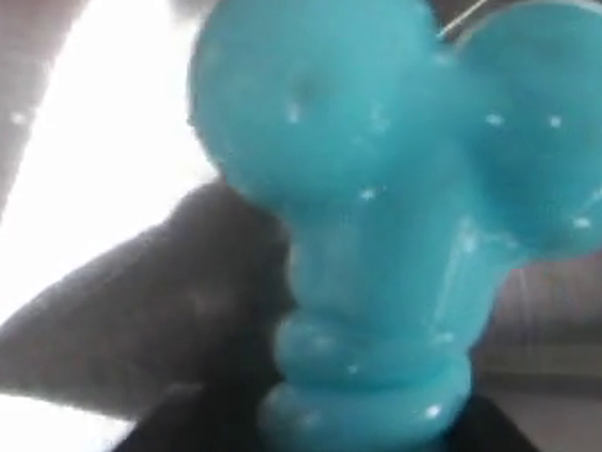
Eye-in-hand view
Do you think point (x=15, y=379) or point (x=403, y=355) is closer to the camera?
Point (x=403, y=355)
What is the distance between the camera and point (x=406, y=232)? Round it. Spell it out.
Nine centimetres
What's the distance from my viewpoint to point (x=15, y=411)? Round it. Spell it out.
Twelve centimetres
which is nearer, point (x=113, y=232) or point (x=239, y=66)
Point (x=239, y=66)
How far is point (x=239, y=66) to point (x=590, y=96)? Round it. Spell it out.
Three centimetres
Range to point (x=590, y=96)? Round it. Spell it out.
Nine centimetres
